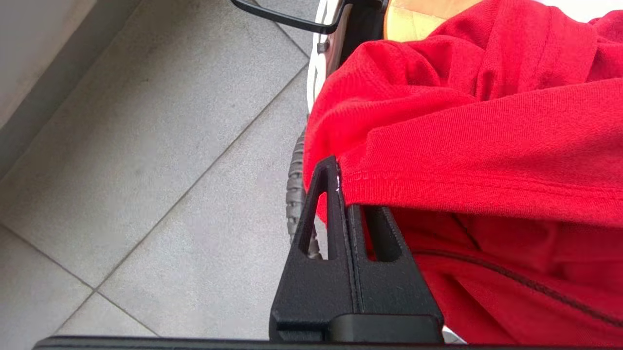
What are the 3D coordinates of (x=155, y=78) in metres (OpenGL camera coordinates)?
(-0.257, 0.165, -0.517)

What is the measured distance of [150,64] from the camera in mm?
511

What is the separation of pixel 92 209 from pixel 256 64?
1.305 ft

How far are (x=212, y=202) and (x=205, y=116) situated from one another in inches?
6.16

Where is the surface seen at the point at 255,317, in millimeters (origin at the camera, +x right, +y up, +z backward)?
(-115, -287, -649)

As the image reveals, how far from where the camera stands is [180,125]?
1.772ft

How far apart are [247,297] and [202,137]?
32.8 cm

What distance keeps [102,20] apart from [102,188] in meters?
0.282

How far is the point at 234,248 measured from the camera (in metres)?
0.604

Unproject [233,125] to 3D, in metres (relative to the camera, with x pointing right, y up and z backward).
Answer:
(-0.134, 0.092, -0.545)

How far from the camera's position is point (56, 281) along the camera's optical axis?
61.0 cm

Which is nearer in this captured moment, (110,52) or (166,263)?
(110,52)

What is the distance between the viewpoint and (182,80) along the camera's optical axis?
1.708 ft

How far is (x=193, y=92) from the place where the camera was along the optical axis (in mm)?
526

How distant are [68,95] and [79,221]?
9.03 inches

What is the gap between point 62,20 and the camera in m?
0.378

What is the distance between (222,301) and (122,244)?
22.1cm

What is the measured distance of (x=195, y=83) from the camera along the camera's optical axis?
523 millimetres

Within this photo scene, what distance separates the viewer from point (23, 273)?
1.974 ft

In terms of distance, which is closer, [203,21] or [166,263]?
[203,21]
